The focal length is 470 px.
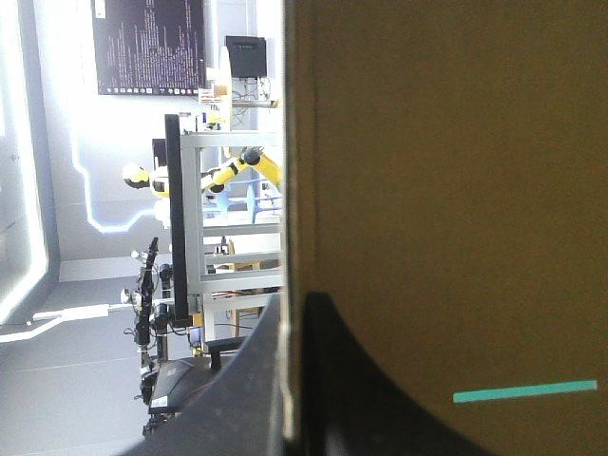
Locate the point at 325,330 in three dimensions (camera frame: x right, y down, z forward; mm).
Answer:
(5, 25, 95)

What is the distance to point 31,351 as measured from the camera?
14.237ft

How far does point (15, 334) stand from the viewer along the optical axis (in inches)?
89.28

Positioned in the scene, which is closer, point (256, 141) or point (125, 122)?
point (256, 141)

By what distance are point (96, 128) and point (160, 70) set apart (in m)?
0.947

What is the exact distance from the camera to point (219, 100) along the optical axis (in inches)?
164.46

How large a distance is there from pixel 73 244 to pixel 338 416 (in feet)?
19.785

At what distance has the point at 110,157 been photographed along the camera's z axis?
5290 millimetres

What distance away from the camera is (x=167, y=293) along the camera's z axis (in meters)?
2.296

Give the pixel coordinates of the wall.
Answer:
(446, 171)

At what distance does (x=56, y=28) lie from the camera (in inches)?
192.94

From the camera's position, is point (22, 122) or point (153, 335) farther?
point (22, 122)

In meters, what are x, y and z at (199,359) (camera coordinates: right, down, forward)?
(-0.348, 0.534, 1.624)

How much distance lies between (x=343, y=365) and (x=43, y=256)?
5.814 metres

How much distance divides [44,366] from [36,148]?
7.411 ft

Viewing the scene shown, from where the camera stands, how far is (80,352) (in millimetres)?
4329

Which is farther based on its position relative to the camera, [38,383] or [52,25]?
[52,25]

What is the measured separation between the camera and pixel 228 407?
0.228ft
